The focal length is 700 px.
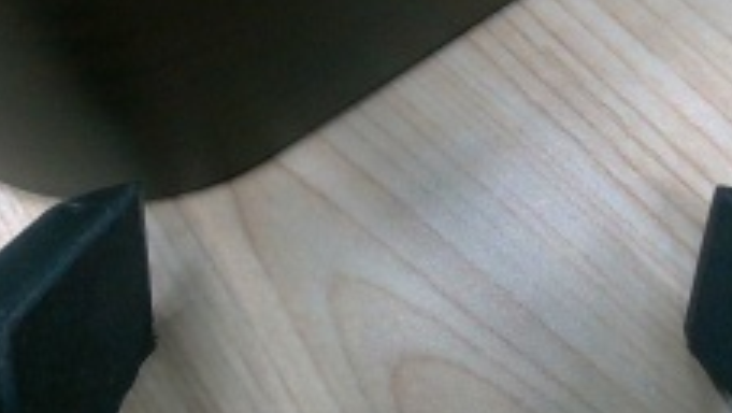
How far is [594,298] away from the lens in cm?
10.4

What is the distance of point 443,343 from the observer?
10.1cm

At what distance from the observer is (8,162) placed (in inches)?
3.92

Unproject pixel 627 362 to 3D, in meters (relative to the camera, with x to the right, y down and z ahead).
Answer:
(0.037, 0.022, 0.100)

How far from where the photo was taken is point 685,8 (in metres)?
0.130

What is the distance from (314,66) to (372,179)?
2.1cm

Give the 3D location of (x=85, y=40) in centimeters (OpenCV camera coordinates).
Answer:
(-3.1, -1.8, 7.5)

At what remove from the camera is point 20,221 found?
108mm

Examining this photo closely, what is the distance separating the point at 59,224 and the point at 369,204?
4.9 centimetres

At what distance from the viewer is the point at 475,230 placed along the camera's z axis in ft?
0.356

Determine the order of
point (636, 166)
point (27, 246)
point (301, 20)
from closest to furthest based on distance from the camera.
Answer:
point (27, 246) < point (301, 20) < point (636, 166)

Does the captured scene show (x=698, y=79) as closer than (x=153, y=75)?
No

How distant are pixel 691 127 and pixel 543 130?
0.025 metres

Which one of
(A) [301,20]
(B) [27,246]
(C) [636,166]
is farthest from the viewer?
(C) [636,166]

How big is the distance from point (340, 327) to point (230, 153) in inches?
1.20

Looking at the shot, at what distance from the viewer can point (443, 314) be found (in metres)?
0.103

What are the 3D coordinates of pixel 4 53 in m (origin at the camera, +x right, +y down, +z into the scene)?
(-0.039, -0.017, 0.075)

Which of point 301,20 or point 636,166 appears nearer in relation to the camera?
point 301,20

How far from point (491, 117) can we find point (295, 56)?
0.039 meters

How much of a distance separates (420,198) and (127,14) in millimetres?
54

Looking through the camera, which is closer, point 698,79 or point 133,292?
point 133,292

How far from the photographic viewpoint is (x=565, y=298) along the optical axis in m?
0.104

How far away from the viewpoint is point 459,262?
0.349 feet
